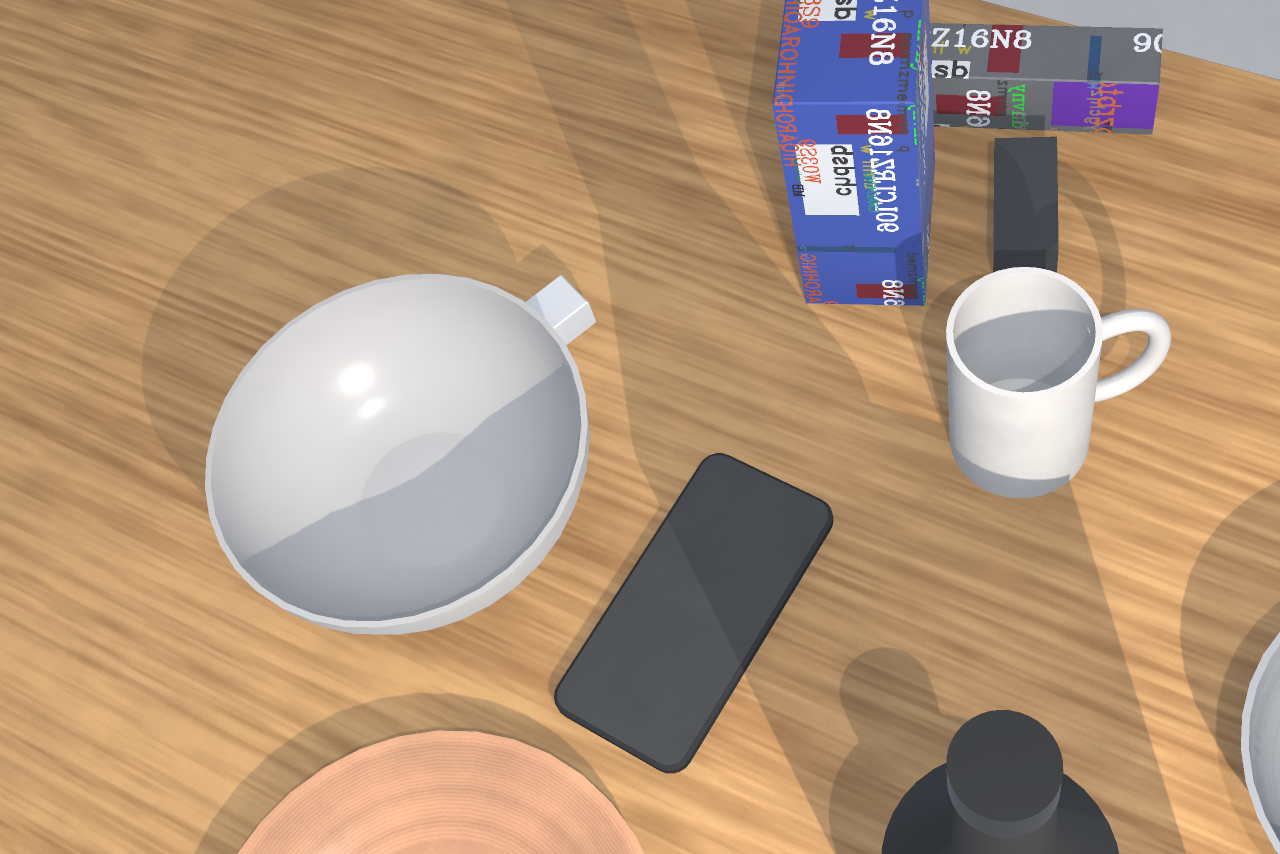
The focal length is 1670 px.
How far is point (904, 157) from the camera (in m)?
0.744
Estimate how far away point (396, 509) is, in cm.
84.8
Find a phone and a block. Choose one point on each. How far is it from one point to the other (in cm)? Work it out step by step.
Phone: pixel (693, 612), depth ≈ 78.8 cm
Block: pixel (1025, 203), depth ≈ 83.8 cm
Offset in the image plane ≈ 26.2 cm
Depth offset = 83.8 - 78.8 = 5.0 cm
Distance = √(offset in the image plane² + depth offset²) = √(26.2² + 5.0²) = 26.7 cm
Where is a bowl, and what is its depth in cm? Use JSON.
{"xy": [399, 455], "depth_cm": 86.3}
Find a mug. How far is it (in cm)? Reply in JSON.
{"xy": [1033, 353], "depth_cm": 79.6}
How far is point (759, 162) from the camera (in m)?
0.914
